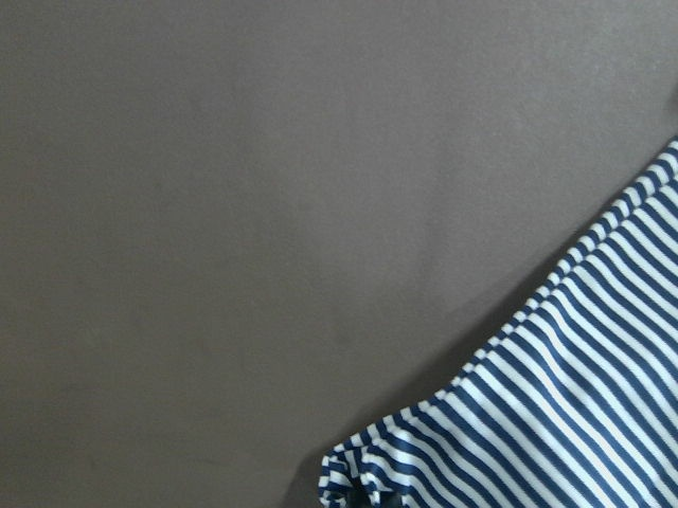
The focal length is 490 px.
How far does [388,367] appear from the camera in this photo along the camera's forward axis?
0.168 metres

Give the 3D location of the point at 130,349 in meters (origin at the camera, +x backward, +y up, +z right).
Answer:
(-0.159, -0.030, -0.067)

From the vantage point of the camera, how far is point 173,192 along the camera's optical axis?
15.9 cm

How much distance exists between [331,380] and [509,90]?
0.384ft

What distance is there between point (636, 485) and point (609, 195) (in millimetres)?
101

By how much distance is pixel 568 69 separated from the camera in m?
0.173

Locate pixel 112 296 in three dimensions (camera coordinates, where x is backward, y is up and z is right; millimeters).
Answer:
(-158, -13, -73)

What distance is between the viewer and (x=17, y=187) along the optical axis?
154 mm

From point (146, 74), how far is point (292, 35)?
49 millimetres

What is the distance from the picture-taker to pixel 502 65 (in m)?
0.171

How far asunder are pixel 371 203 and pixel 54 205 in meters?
0.101

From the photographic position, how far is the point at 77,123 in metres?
0.156

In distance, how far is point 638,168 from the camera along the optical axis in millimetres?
177

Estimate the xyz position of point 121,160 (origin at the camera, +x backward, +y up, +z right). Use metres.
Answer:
(-0.157, 0.031, -0.070)

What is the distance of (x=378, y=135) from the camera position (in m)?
0.166

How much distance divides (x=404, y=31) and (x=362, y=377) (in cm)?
11.8

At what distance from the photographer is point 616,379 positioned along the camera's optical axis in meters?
0.169

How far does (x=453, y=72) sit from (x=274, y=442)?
139mm
